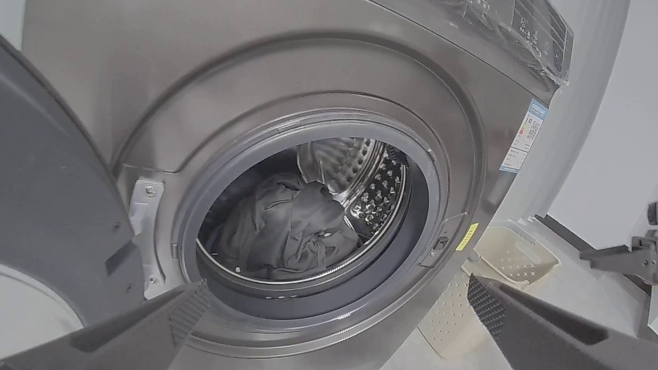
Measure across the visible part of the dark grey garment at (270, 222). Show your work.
True size ≈ 17.6 cm
Opposite edges: (248, 195), (313, 273)
Apparent size = √((313 − 248)² + (273 − 195)²) = 102 px
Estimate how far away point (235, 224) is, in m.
0.479
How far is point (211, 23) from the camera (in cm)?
16.6
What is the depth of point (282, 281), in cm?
41.7
